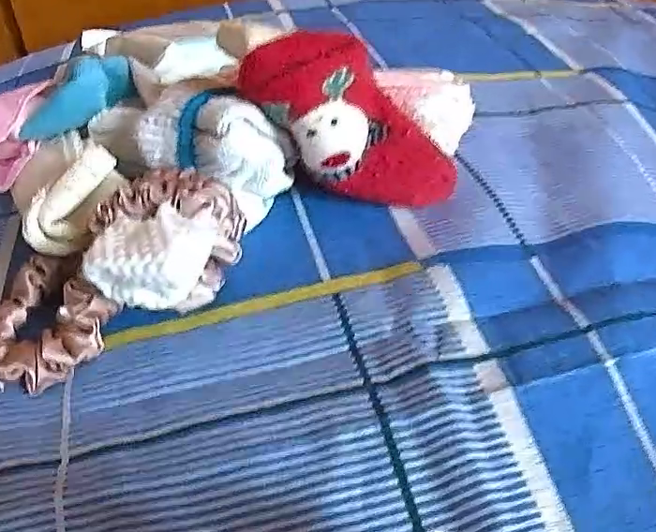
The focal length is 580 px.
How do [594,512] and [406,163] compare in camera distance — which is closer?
[594,512]

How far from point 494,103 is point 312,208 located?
141 millimetres

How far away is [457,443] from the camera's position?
153mm

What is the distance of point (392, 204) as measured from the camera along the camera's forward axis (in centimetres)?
24.0

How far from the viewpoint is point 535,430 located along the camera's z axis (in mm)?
156

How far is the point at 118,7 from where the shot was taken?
18.72 inches

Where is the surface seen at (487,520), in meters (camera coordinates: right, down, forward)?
(0.043, 0.065, 0.136)

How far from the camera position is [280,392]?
6.72 inches

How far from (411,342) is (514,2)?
0.413 m

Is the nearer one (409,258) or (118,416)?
(118,416)

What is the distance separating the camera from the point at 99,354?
0.188 m

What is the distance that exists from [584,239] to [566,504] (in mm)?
120

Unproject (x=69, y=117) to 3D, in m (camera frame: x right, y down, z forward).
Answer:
(-0.118, -0.074, 0.246)

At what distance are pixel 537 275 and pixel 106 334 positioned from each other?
15.8 centimetres

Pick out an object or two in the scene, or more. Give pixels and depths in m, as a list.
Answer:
- red knitted doll sock (357, 125): 0.218 m
- pink satin scrunchie (38, 331): 0.199 m
- blue checked bedspread (619, 396): 0.163 m

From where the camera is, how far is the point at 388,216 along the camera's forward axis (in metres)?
0.237

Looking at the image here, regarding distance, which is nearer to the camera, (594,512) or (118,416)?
(594,512)

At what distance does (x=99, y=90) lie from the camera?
0.245 metres
